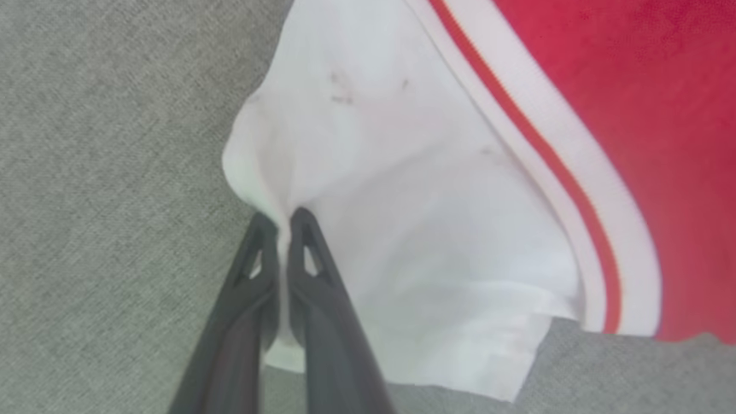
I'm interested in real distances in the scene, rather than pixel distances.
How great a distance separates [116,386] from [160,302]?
0.116ft

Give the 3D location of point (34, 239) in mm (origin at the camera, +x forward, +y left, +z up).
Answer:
(123, 111, -11)

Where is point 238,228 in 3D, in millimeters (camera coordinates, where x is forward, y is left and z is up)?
(128, 41, -7)

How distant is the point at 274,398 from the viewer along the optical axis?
0.134 metres

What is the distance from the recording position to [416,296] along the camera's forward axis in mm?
132

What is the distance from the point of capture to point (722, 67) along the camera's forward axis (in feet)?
0.434

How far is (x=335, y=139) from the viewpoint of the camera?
0.401ft

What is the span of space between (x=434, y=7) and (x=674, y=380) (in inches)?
5.72

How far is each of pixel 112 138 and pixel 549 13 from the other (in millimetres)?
139

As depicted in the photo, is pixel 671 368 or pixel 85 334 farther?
pixel 671 368

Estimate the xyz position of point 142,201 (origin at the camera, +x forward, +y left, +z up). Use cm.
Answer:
(12.4, 7.2, 0.1)

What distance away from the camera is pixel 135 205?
0.124 meters

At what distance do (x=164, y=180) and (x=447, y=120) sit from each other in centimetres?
8.9

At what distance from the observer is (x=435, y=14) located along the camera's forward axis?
0.405ft

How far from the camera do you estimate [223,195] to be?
126 millimetres

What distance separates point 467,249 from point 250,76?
83mm

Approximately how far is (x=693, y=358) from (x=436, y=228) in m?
0.100

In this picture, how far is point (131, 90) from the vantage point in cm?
11.9

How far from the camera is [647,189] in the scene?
12.7cm
